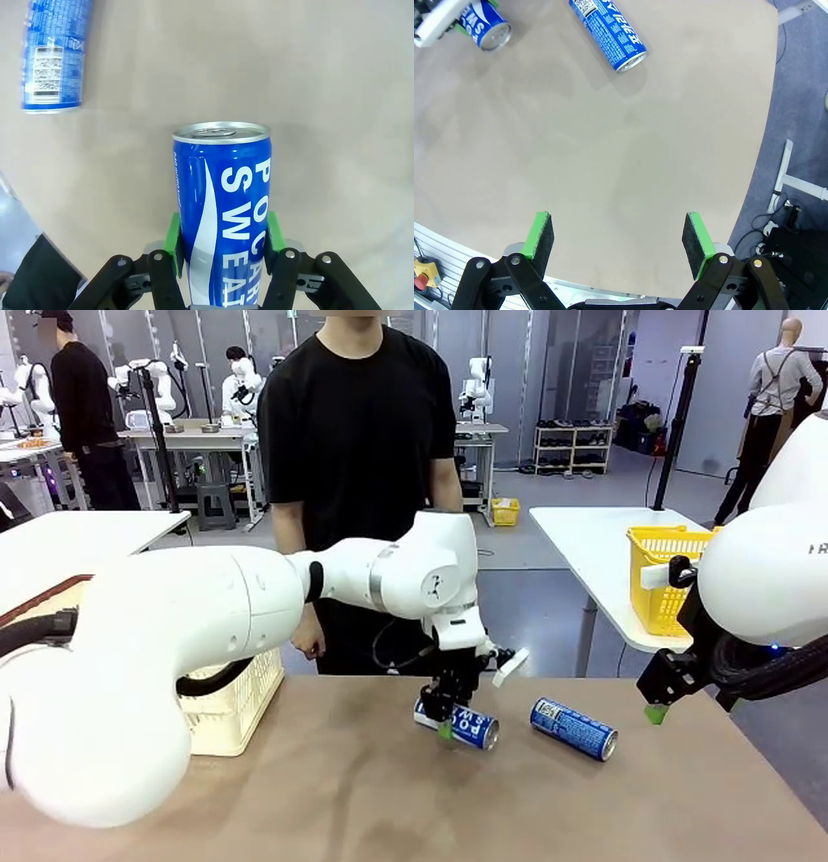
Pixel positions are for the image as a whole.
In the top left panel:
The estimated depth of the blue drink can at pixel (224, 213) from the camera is 10.6 centimeters.
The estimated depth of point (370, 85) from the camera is 16.0 centimeters.
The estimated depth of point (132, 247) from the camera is 21.9 centimeters.
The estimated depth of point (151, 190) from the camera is 19.9 centimeters.
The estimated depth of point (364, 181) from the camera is 18.6 centimeters.
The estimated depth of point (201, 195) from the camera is 10.7 centimeters.
